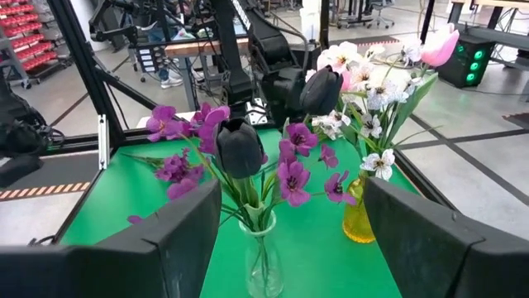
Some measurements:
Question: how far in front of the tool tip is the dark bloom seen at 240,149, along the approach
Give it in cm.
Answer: Approximately 6.5 centimeters.

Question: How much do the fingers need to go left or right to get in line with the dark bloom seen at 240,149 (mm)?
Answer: 26 millimeters left or so.

